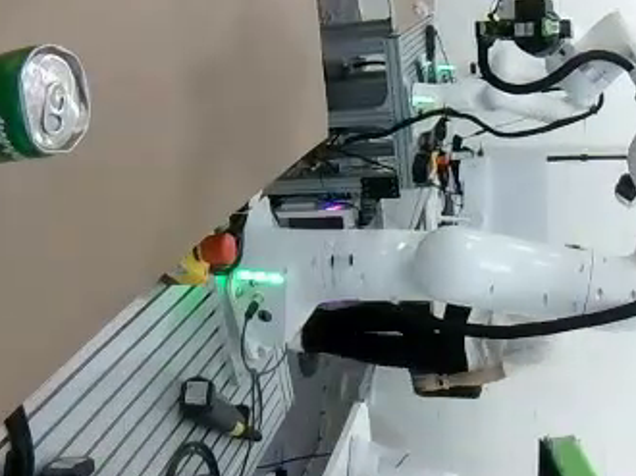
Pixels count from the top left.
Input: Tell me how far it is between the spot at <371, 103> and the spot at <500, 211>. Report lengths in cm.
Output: Close to 66.4 cm.
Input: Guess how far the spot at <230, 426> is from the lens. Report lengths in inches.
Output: 38.9 in, roughly.
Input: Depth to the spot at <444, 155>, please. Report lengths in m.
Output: Around 3.019 m.
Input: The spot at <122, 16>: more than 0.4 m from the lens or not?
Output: Yep
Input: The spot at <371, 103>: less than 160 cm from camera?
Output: Nope
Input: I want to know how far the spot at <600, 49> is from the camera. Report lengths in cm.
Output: That's 102.4 cm.
